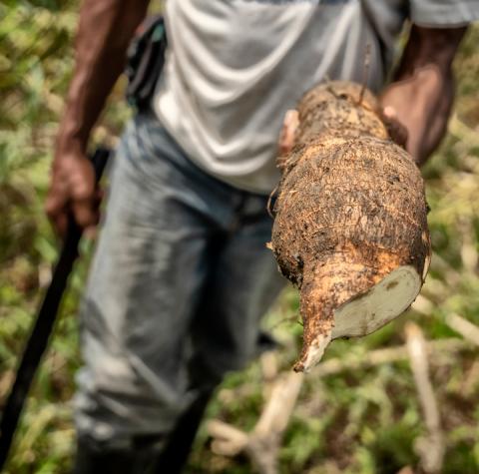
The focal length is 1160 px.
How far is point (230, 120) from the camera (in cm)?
168.9
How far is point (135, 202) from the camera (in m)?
1.79
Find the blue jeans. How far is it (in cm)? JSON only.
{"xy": [169, 288], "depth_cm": 183.1}
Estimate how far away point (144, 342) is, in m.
1.85
